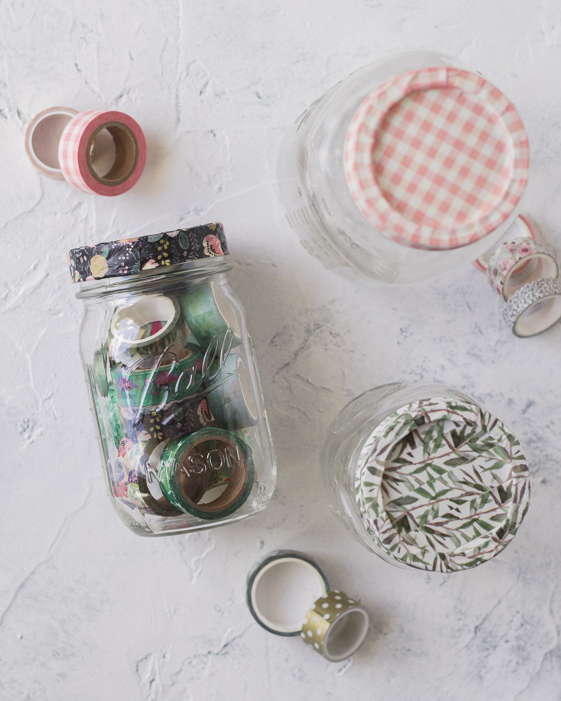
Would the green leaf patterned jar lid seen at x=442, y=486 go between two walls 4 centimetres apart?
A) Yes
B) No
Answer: B)
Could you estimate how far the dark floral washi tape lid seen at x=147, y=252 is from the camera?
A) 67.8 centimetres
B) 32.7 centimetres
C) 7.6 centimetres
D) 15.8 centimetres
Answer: B)
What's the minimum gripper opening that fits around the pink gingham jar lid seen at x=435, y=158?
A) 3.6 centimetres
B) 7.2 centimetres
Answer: B)
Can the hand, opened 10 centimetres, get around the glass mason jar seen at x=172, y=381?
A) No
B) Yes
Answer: B)
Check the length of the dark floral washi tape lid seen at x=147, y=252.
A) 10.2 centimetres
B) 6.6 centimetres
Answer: B)
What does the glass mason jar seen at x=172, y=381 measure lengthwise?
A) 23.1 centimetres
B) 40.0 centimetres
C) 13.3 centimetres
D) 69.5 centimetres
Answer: C)
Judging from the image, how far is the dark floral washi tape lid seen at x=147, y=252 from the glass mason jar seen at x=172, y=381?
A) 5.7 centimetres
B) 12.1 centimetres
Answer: A)
